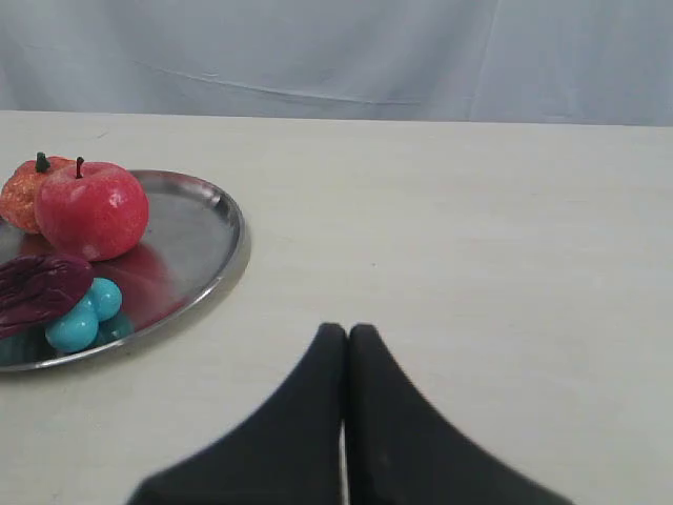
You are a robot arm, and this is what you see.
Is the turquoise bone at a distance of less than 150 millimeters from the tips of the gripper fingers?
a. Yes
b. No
b
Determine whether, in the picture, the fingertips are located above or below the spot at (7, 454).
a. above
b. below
a
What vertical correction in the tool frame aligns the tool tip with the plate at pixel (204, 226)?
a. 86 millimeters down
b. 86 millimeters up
a
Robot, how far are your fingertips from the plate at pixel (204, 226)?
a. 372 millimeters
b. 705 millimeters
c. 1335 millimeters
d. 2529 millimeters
a
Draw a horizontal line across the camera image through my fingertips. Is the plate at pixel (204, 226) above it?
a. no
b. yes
b
